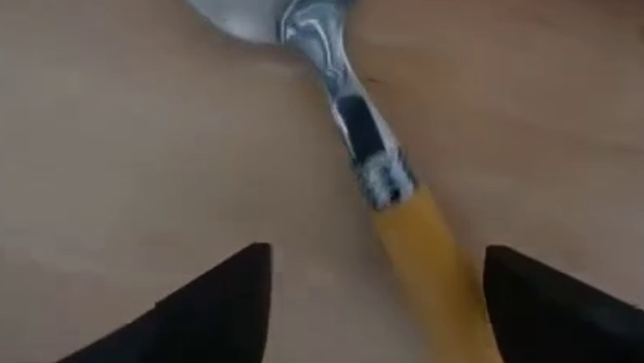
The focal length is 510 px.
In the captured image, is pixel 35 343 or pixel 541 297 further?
pixel 35 343

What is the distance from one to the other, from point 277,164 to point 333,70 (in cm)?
2.6

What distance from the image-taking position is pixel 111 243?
0.422 ft

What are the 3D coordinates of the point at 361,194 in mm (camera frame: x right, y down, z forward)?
(9, 3, 119)

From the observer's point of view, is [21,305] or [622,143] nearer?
[622,143]

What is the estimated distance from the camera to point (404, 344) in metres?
0.125

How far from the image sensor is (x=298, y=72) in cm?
11.5

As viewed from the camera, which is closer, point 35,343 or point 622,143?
point 622,143

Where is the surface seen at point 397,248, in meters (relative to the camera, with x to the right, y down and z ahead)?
(0.017, 0.015, 0.112)

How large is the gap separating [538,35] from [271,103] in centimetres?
6.0

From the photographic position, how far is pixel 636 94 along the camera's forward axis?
0.355 feet

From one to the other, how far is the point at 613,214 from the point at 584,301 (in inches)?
1.89

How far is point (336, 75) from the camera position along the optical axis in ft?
0.353

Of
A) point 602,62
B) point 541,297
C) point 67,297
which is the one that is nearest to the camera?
point 541,297

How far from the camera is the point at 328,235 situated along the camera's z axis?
4.79 inches

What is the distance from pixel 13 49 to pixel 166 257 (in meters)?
0.060

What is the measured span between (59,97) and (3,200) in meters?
0.031

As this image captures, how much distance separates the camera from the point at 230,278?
8.6cm

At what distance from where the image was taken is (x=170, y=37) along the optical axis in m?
0.116

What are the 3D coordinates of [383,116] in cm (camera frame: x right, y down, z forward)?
(1.4, -1.4, 11.4)

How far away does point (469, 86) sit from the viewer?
11.2cm

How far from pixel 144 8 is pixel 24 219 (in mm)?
61

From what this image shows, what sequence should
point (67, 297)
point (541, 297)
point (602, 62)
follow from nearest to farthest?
point (541, 297)
point (602, 62)
point (67, 297)
